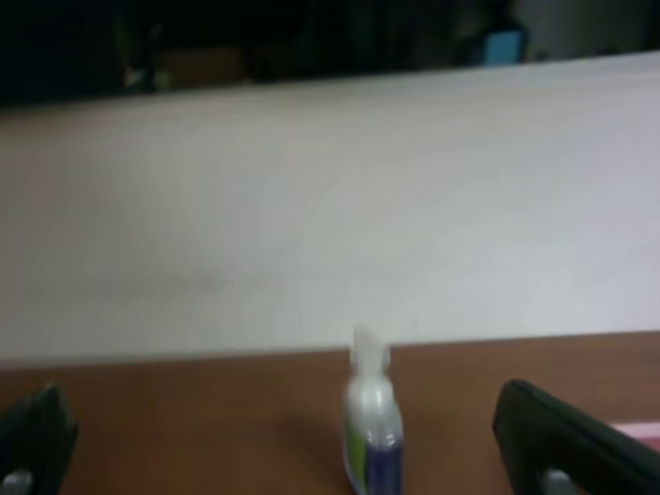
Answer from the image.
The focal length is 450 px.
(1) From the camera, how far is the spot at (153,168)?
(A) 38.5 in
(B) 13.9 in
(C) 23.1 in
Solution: C
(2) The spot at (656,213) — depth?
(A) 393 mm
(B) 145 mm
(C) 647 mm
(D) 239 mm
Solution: C
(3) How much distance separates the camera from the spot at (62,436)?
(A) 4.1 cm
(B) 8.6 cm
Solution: B
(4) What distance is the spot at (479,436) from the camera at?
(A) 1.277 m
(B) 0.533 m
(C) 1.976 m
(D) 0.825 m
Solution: B
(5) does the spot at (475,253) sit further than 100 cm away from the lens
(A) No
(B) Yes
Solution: A
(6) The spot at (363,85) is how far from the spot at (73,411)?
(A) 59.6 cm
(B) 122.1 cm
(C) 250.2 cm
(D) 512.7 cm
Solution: A
